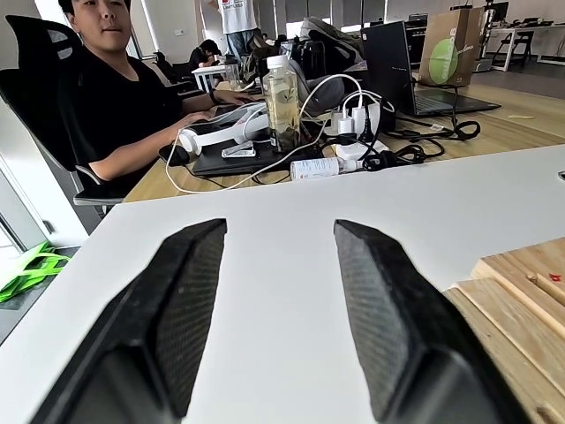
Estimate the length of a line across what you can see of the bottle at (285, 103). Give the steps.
Physical span: about 6.0 cm
Edges: (268, 105), (298, 103)
Span in the image = sqrt((298 - 268)^2 + (105 - 103)^2) = 30 px
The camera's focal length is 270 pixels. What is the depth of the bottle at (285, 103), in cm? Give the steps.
Depth = focal length * physical span / span in the image = 270 * 6.0 / 30 = 54.0 cm
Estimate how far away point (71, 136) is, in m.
0.810
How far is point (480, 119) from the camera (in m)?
0.730
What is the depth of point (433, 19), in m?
1.111
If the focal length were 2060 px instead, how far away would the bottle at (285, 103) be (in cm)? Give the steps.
Depth = focal length * physical span / span in the image = 2060 * 6.0 / 30 = 412.0 cm
